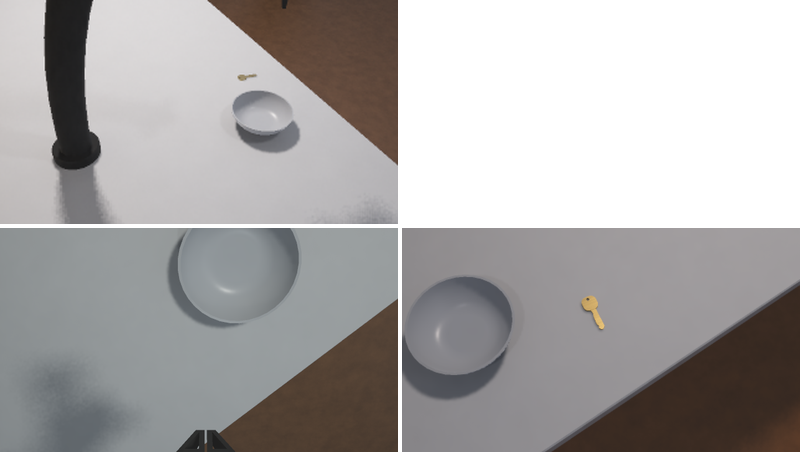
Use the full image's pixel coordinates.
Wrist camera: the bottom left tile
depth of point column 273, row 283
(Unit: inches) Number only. 14.2
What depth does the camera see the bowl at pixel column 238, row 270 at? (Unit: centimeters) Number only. 36.5
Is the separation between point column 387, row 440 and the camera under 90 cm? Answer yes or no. no
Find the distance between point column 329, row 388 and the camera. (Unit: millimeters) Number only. 1330
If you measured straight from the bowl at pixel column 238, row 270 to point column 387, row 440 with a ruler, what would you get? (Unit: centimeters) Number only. 148.6
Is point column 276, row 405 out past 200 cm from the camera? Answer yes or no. no
